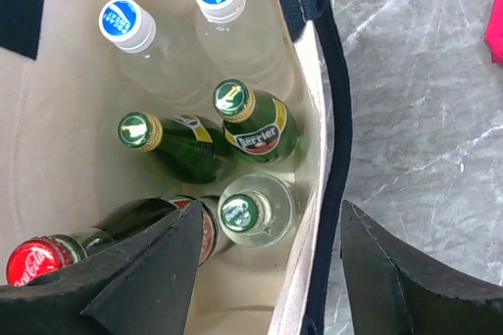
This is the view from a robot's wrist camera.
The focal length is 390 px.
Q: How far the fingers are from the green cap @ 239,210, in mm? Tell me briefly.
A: Roughly 124 millimetres.
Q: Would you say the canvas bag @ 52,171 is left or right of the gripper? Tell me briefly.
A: My answer: left.
